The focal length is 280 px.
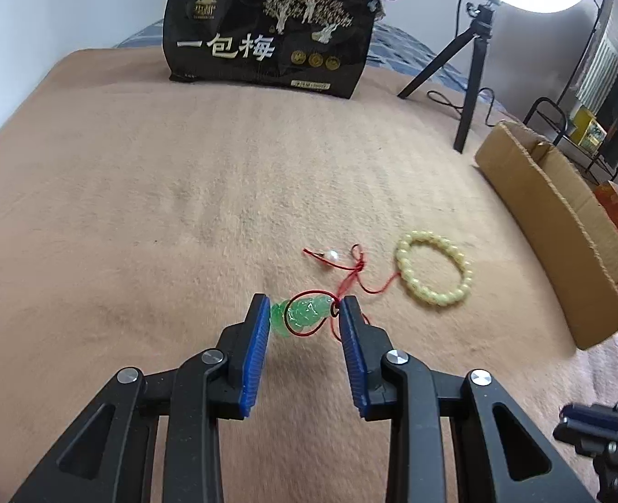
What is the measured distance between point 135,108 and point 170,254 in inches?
7.34

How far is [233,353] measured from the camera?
0.257ft

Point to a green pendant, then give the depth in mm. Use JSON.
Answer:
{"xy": [298, 316], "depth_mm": 143}

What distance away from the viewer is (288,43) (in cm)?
24.9

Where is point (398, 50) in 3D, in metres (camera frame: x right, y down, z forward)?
(0.272, -0.590, 0.657)

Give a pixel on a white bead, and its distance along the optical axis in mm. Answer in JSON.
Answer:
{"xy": [332, 256], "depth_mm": 164}

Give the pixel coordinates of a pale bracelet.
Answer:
[434,274]

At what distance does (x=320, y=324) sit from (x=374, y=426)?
0.200 feet

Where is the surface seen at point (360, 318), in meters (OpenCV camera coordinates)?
(0.019, 0.025, 0.103)

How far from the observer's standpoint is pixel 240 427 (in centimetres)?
10.6

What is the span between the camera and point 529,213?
8.59 inches

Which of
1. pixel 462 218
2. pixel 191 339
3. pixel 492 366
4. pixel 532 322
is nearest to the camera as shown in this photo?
pixel 191 339

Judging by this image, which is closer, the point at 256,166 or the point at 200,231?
the point at 200,231

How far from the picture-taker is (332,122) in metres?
0.262

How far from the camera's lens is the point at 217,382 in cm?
7.0

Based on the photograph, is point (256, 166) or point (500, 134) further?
point (500, 134)

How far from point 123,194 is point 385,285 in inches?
7.14

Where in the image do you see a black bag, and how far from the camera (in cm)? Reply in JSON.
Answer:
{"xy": [268, 37], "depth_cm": 24.2}

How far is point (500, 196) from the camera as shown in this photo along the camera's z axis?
0.838 ft

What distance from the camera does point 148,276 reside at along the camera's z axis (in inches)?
5.32

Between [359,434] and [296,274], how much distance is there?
0.092 metres
